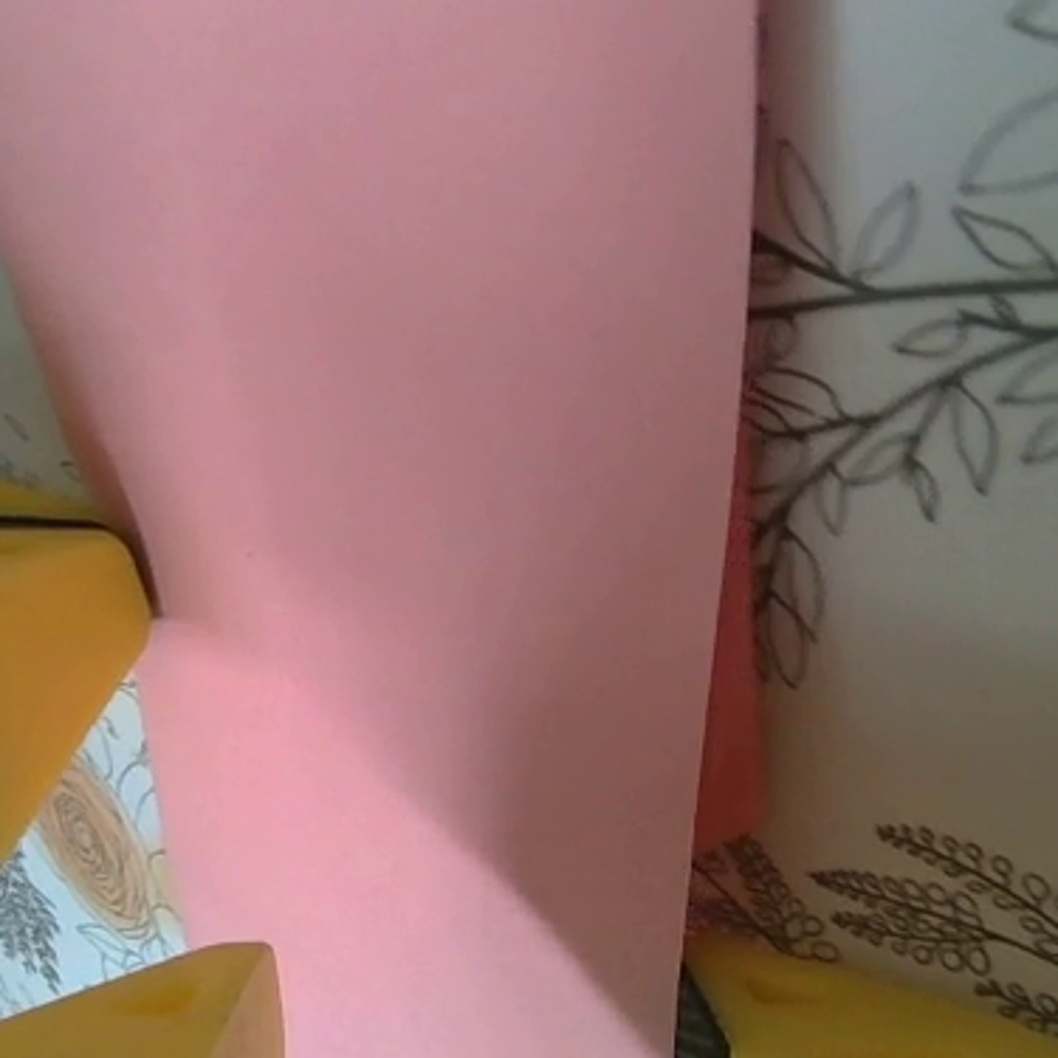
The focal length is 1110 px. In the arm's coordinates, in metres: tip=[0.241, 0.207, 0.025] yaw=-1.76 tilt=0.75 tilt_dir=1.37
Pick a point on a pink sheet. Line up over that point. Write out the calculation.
Pink sheet: at (362, 173)
Spot straight below the gripper: (565, 903)
Gap right in the image ≈ -0.022 m
Gap up in the image ≈ 0.063 m
Image right, in the arm's axes = (cos(yaw), sin(yaw)) = (cos(-1.76), sin(-1.76)) = (-0.188, -0.982)
Image up, in the arm's axes = (-sin(yaw), cos(yaw)) = (0.982, -0.188)
Move = gap right × image right + gap up × image up = -0.022 × (-0.188, -0.982) + 0.063 × (0.982, -0.188) = (0.066, 0.010) m
Goal = tip + move = (0.241, 0.207) + (0.066, 0.010) = (0.307, 0.217) m
Distance to move = √(0.066² + 0.010²) = 0.067 m
Lined up before the move (within 0.02 m)? 0.067 ≥ 0.02, so no
